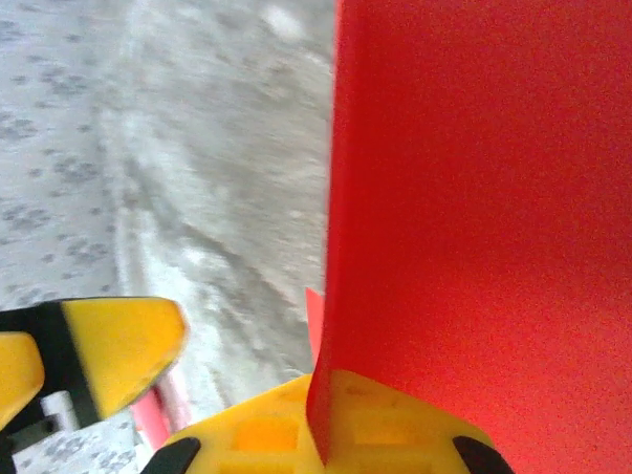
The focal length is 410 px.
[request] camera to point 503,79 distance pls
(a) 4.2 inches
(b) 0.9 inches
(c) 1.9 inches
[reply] a
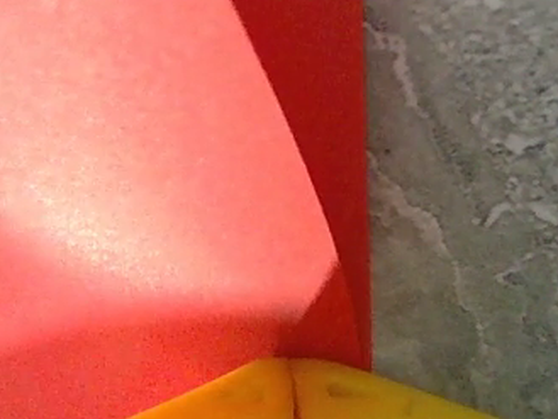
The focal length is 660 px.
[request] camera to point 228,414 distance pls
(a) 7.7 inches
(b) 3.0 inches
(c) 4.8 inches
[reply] b
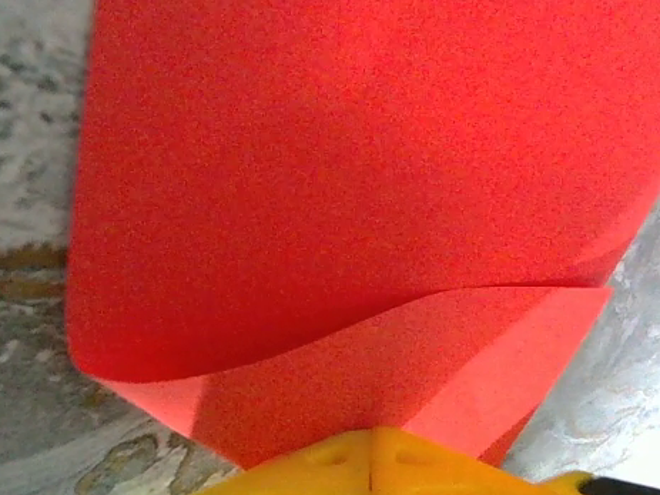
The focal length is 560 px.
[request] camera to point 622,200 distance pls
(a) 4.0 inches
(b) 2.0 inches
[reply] a
